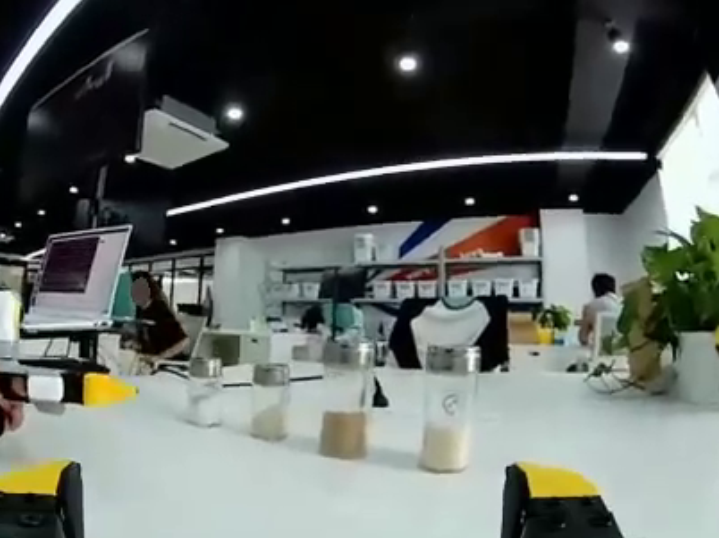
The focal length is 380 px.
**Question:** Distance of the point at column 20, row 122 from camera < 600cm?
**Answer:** yes

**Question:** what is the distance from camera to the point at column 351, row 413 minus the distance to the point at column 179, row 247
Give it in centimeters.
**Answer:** -500cm

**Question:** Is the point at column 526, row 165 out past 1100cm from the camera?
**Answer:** no

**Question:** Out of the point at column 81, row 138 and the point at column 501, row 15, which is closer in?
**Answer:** the point at column 81, row 138

